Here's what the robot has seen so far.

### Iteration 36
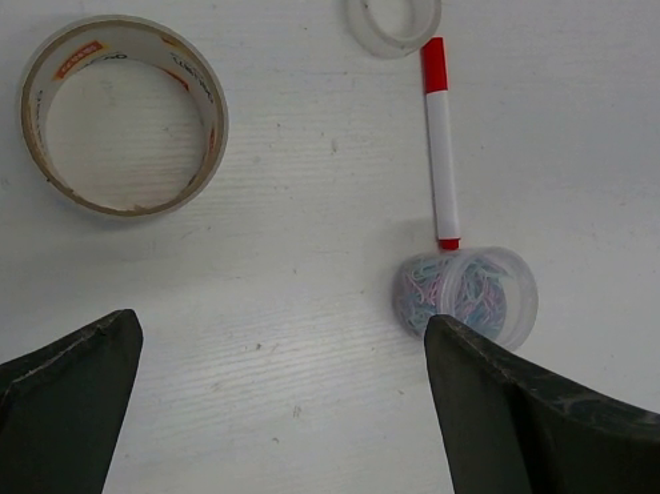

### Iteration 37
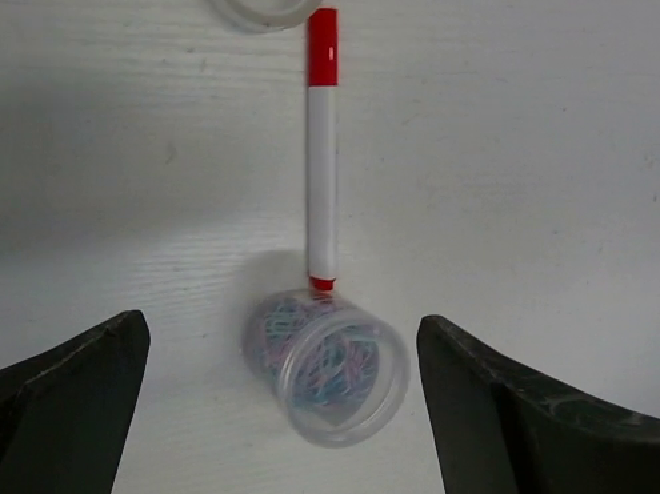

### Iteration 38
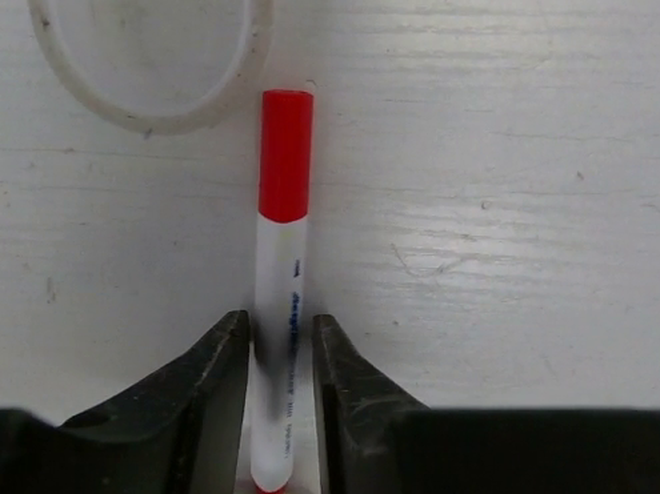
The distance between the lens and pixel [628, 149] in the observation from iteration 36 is 375 mm.

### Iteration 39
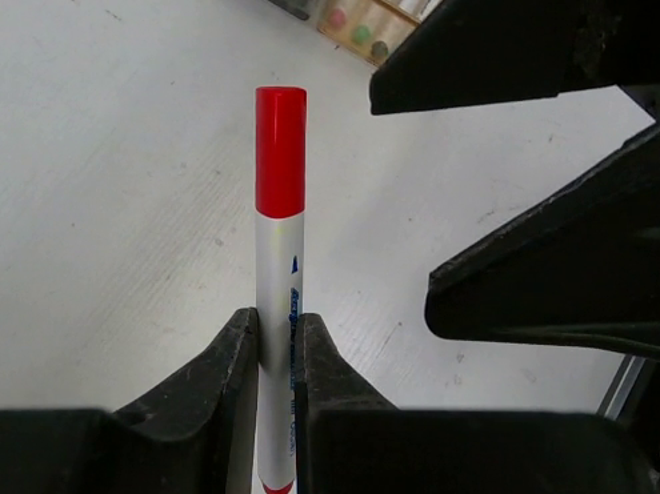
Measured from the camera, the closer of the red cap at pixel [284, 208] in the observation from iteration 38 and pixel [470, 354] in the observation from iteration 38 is the red cap at pixel [284, 208] in the observation from iteration 38.

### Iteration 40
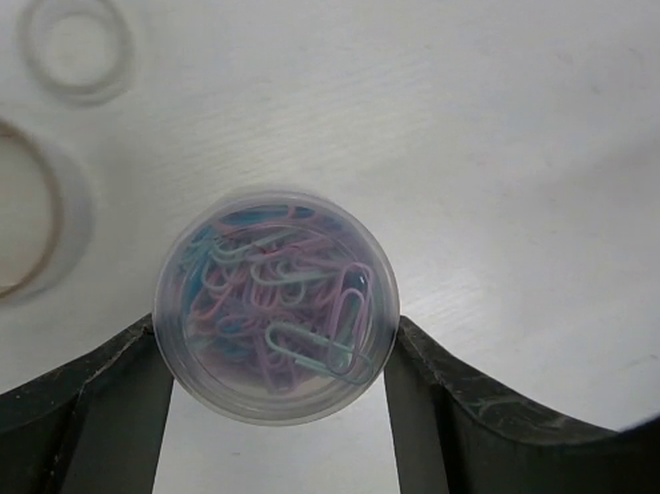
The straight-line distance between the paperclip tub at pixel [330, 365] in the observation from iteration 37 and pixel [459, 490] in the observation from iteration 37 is 118 mm.

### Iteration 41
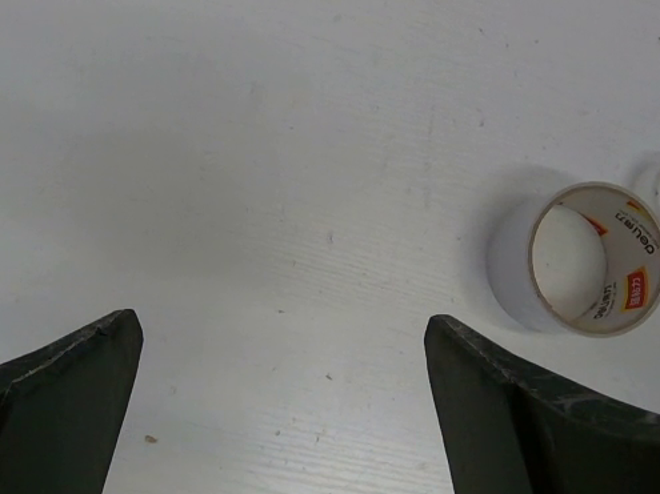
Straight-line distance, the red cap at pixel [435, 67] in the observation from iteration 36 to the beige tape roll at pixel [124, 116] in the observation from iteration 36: 175 mm.
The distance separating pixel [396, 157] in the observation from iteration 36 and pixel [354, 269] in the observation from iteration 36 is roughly 70 mm.
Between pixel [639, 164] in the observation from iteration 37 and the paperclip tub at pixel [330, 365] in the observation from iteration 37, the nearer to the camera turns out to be the paperclip tub at pixel [330, 365] in the observation from iteration 37.
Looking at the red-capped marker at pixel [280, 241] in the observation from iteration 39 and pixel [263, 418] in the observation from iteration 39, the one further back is pixel [263, 418] in the observation from iteration 39.
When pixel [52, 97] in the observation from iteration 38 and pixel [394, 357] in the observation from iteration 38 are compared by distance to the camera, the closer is pixel [52, 97] in the observation from iteration 38.
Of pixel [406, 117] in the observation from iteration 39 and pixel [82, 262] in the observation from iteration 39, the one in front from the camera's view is pixel [82, 262] in the observation from iteration 39.
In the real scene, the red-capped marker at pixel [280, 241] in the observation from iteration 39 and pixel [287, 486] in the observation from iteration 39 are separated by 83 mm, point to point.
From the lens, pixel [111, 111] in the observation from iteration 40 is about 257 mm away.
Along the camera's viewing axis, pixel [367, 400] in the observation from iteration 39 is 83 mm out.
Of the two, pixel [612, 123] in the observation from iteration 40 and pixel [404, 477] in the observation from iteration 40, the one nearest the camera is pixel [404, 477] in the observation from iteration 40.
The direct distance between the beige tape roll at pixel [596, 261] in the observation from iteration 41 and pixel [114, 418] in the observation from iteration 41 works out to 308 mm.
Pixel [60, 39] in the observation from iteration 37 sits 188 mm from the camera.
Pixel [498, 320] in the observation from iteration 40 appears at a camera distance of 296 mm.
